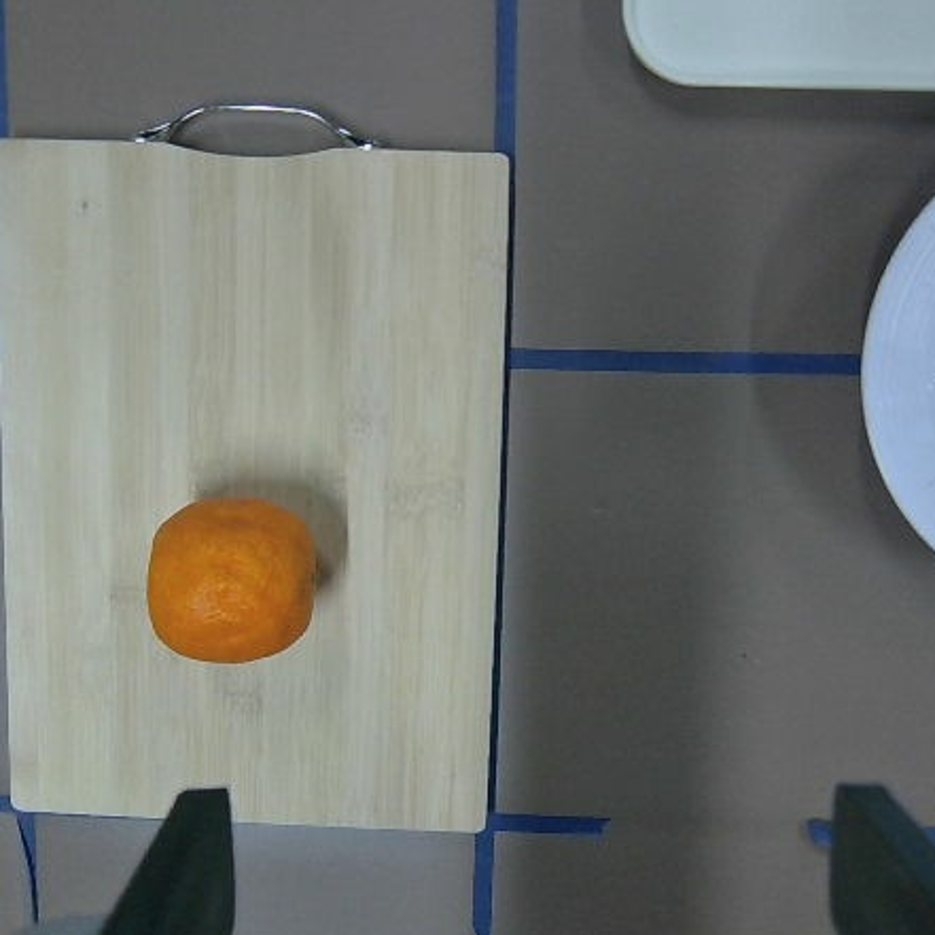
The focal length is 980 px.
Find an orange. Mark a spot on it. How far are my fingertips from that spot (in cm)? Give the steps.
Where the fingertips would meet: pixel (522, 811), depth ≈ 16.0 cm
Orange: pixel (232, 560), depth ≈ 41.9 cm
Forward = object depth - fingertip depth = 41.9 - 16.0 = 25.9 cm
Right of the fingertips ≈ -10.5 cm
Down from the fingertips ≈ -1.3 cm
Straight-line distance = √(forward² + right² + down²) = √(25.9² + (-10.5)² + (-1.3)²) = 28.0 cm
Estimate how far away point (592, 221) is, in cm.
46.4
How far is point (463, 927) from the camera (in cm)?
51.5
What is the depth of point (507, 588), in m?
0.490
